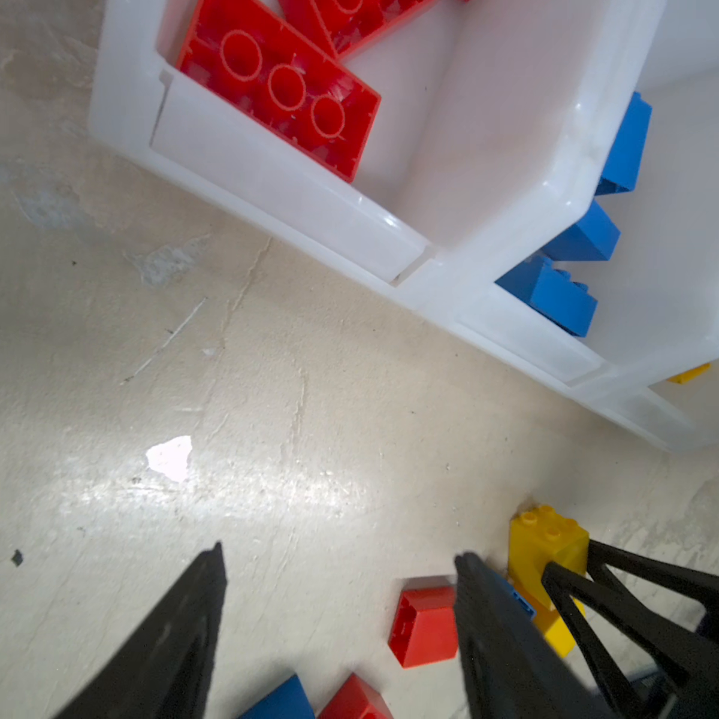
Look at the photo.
1. If the small red lego seen at (x=422, y=640) stays put, which way does the blue lego seen at (x=622, y=166) go to reach it, right or left?
Left
2. Horizontally in the photo, is the path from the blue brick seen at (x=586, y=243) to the small red lego seen at (x=422, y=640) to the right or to the left?
Left
3. In this photo, which way must the small red lego seen at (x=422, y=640) travel vertically to reach the blue brick seen at (x=586, y=243): up or down?
Up
4. Toward the small red lego seen at (x=422, y=640), does the blue lego seen at (x=622, y=166) need to move up or down in the image?
Down
